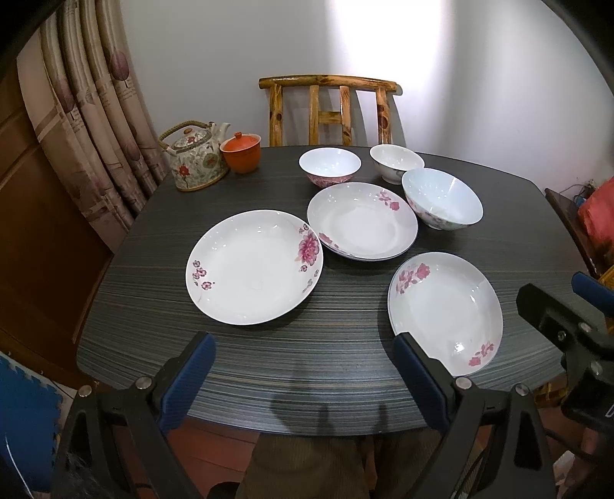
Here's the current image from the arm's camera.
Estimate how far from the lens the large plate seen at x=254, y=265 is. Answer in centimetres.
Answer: 32.4 cm
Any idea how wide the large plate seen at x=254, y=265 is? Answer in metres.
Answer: 0.181 m
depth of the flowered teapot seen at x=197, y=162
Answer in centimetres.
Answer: 41.3 cm
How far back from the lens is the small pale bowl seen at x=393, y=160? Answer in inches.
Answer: 17.1 in
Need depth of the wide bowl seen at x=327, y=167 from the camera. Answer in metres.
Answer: 0.433 m
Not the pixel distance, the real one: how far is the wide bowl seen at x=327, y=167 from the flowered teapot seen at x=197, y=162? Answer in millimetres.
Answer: 265 mm
